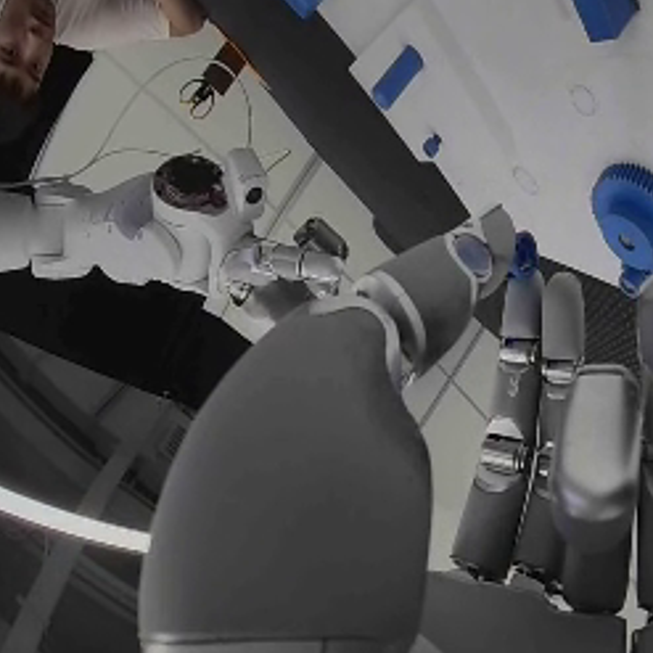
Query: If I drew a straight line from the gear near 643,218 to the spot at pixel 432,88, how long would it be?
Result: approximately 15.9 centimetres
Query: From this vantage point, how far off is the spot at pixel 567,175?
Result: approximately 19.1 centimetres
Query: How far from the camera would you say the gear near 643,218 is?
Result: approximately 13.1 centimetres
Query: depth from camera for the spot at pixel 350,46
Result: approximately 30.8 centimetres
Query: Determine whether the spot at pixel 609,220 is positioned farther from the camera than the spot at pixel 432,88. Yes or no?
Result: no
